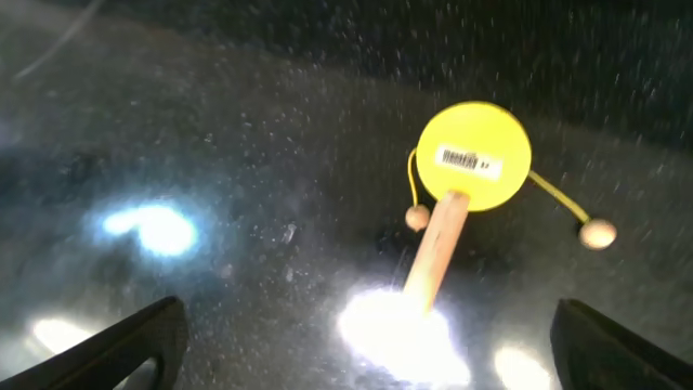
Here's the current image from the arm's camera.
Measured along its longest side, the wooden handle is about 53 millimeters.
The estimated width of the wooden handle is 15 millimeters.
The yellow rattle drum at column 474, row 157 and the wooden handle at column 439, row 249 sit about 44 millimeters from each other.
